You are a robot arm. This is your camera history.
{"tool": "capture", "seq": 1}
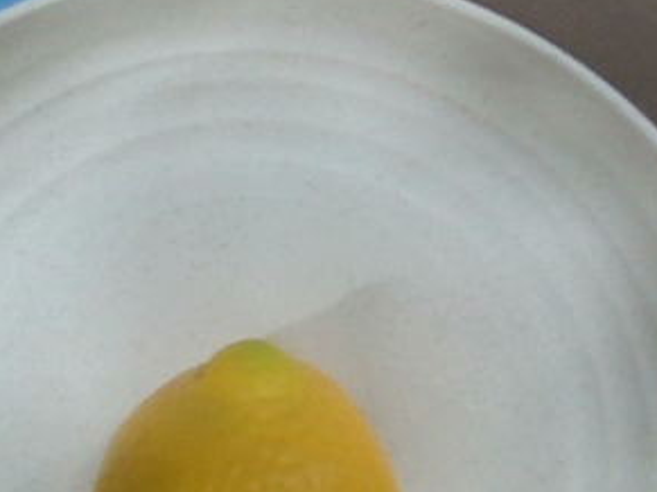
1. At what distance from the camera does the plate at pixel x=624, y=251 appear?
roughly 0.174 metres
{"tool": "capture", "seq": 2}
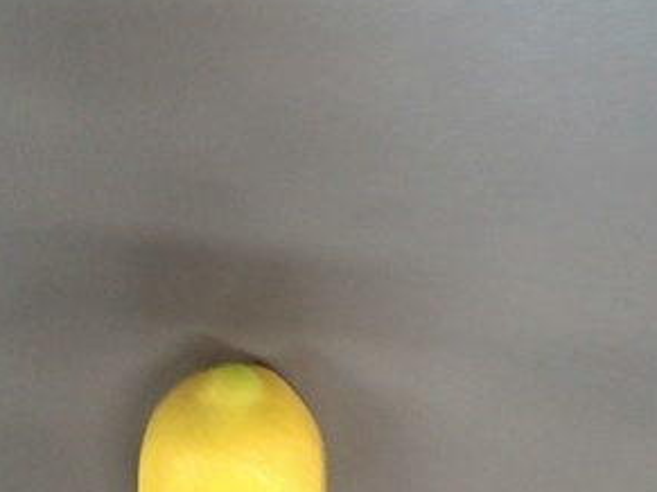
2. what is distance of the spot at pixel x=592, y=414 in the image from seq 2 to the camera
roughly 0.303 metres
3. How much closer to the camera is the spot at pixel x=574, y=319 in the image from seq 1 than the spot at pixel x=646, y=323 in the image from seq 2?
0.112 metres
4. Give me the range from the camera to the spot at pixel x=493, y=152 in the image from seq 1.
roughly 0.175 metres
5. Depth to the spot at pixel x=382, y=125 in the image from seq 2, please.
roughly 0.274 metres
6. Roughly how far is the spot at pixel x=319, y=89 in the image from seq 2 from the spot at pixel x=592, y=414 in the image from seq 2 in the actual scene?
roughly 0.144 metres
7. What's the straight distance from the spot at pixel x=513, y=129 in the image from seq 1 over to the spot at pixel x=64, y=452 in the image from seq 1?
roughly 0.119 metres
